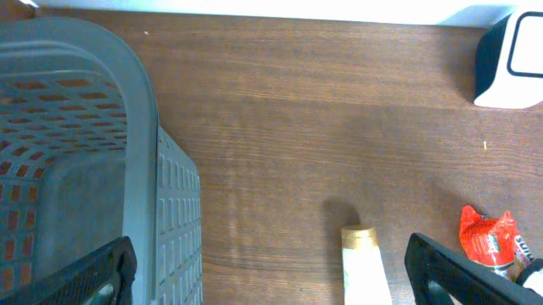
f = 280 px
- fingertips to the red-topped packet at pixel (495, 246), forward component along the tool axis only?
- 0.197 meters
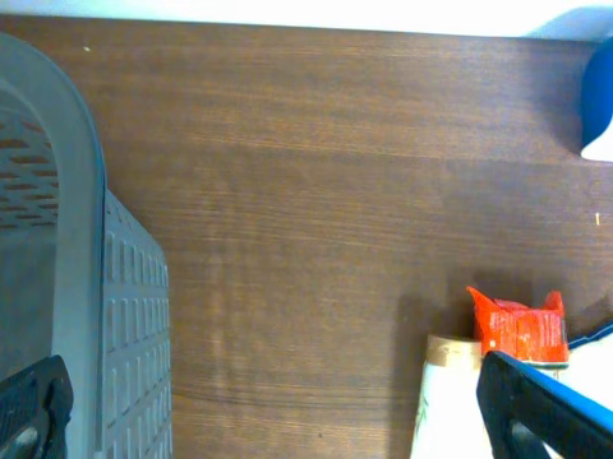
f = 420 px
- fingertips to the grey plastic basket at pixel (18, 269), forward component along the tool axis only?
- 0.297 meters
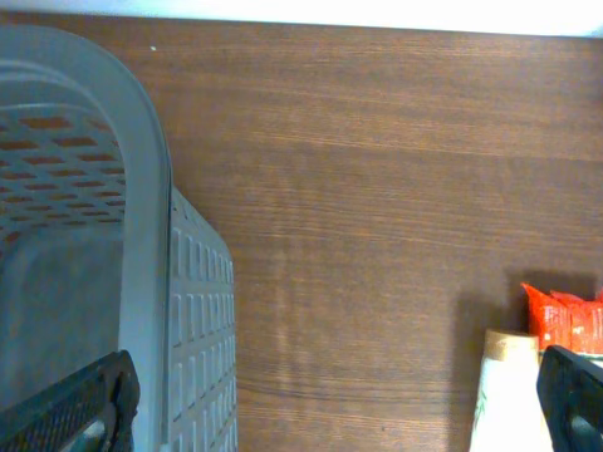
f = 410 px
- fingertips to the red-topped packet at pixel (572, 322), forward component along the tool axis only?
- 0.232 meters
